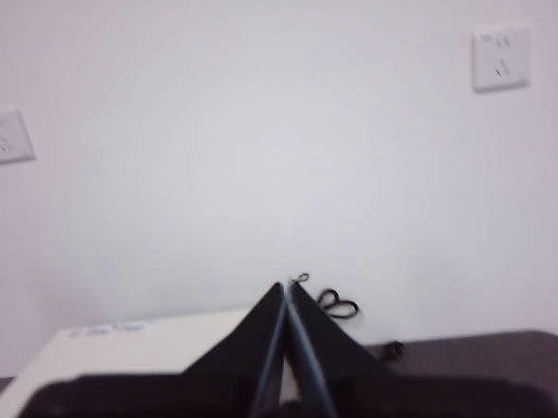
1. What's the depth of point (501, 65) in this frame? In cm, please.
around 69.6 cm
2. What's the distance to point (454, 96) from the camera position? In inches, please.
around 28.2 in
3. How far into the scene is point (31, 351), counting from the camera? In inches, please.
around 36.9 in
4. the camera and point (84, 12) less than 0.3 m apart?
nope
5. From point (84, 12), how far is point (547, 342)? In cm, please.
around 101.8 cm
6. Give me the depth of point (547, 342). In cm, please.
around 79.7 cm
